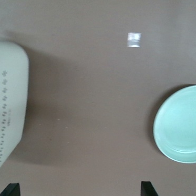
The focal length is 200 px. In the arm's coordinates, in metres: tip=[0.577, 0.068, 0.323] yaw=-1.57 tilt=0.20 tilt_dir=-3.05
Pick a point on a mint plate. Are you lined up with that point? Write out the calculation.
Mint plate: pixel (195, 123)
Going straight down, the gripper lands at: (87, 96)
Gap right in the image ≈ 0.262 m
Gap up in the image ≈ -0.072 m
Image right, in the arm's axes = (cos(yaw), sin(yaw)) = (cos(-1.57), sin(-1.57)) = (0.001, -1.000)
Image up, in the arm's axes = (-sin(yaw), cos(yaw)) = (1.000, 0.001)
Move = gap right · image right + gap up · image up = 0.262 · (0.001, -1.000) + (-0.072) · (1.000, 0.001) = (-0.072, -0.262) m
Goal = tip + move = (0.577, 0.068) + (-0.072, -0.262) = (0.505, -0.194) m
Distance to move = √((-0.072)² + (-0.262)²) = 0.272 m
Lined up (within 0.02 m)? 0.272 ≥ 0.02, so no
